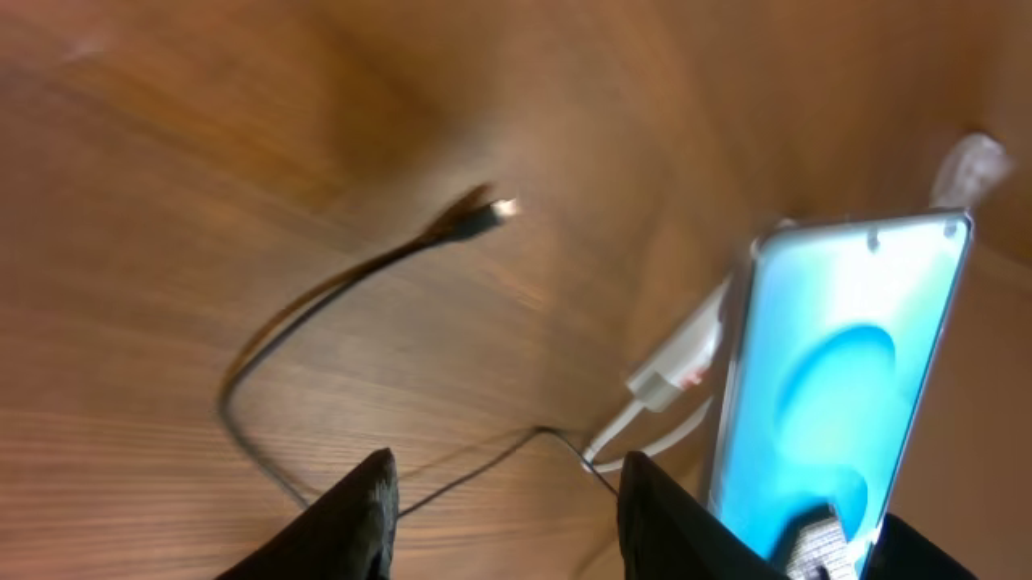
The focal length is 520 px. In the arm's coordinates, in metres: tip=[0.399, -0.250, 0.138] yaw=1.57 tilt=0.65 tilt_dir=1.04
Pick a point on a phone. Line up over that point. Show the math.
Phone: pixel (829, 372)
Spot straight below the gripper: (289, 144)
Offset right in the picture ≈ 0.092 m
Offset up in the picture ≈ -0.021 m
Picture right, in the arm's axes = (cos(yaw), sin(yaw)) = (cos(1.57), sin(1.57)) = (0.001, 1.000)
Picture up, in the arm's axes = (-sin(yaw), cos(yaw)) = (-1.000, 0.001)
Move = offset right × picture right + offset up × picture up = 0.092 × (0.001, 1.000) + (-0.021) × (-1.000, 0.001) = (0.021, 0.092) m
New position = tip + move = (0.399, -0.250) + (0.021, 0.092) = (0.420, -0.158) m
Distance to move = √(0.021² + 0.092²) = 0.094 m
Already lined up (within 0.02 m)? 0.094 ≥ 0.02, so no
